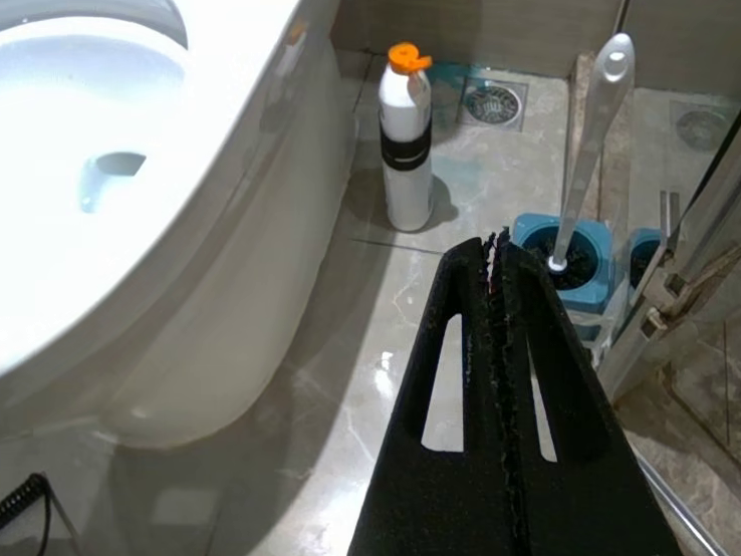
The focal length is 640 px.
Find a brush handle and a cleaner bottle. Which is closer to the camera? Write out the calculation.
Brush handle: at (614, 62), depth ≈ 40.9 cm
Cleaner bottle: at (405, 84), depth ≈ 66.5 cm
Depths: 40.9 < 66.5
Closer to the camera: brush handle
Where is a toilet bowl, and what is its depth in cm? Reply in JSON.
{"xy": [65, 114], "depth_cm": 61.7}
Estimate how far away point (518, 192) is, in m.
0.90
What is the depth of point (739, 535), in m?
0.63
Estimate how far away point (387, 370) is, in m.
0.77
